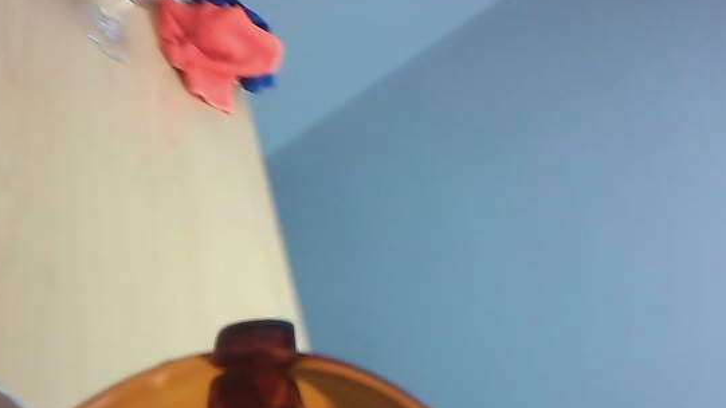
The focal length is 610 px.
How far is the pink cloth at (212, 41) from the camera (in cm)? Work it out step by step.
Actual size: about 11.8 cm
Edge pixels: (182, 78), (241, 8)
Apparent size = sqrt((241 - 182)^2 + (78 - 8)^2) = 92 px
Depth = focal length * actual size / apparent size = 610 * 11.8 / 92 = 78.2 cm
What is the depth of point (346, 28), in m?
2.16
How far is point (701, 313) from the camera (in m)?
1.51
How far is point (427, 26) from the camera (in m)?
2.25
